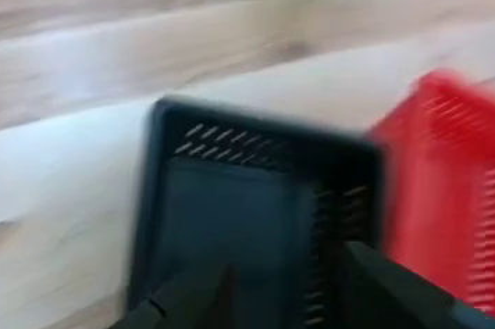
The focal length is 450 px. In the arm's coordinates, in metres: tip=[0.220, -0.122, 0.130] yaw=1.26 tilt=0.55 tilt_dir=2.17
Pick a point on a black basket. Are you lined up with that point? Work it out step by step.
Black basket: at (263, 186)
Going straight down, the gripper lands at: (173, 241)
Error right in the picture ≈ 0.049 m
Error up in the picture ≈ 0.030 m
Picture right, in the arm's axes = (cos(yaw), sin(yaw)) = (cos(1.26), sin(1.26)) = (0.306, 0.952)
Picture up, in the arm's axes = (-sin(yaw), cos(yaw)) = (-0.952, 0.306)
Move = error right × picture right + error up × picture up = 0.049 × (0.306, 0.952) + 0.030 × (-0.952, 0.306) = (-0.014, 0.056) m
New position = tip + move = (0.220, -0.122) + (-0.014, 0.056) = (0.206, -0.066) m
Length of the move = √((-0.014)² + 0.056²) = 0.058 m
Lined up (within 0.02 m)? 0.058 ≥ 0.02, so no
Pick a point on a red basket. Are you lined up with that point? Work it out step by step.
Red basket: at (480, 153)
Going straight down, the gripper lands at: (173, 241)
Error right in the picture ≈ 0.200 m
Error up in the picture ≈ 0.056 m
Picture right, in the arm's axes = (cos(yaw), sin(yaw)) = (cos(1.26), sin(1.26)) = (0.306, 0.952)
Picture up, in the arm's axes = (-sin(yaw), cos(yaw)) = (-0.952, 0.306)
Move = error right × picture right + error up × picture up = 0.200 × (0.306, 0.952) + 0.056 × (-0.952, 0.306) = (0.008, 0.208) m
New position = tip + move = (0.220, -0.122) + (0.008, 0.208) = (0.228, 0.086) m
Length of the move = √(0.008² + 0.208²) = 0.208 m
Lined up (within 0.02 m)? 0.208 ≥ 0.02, so no
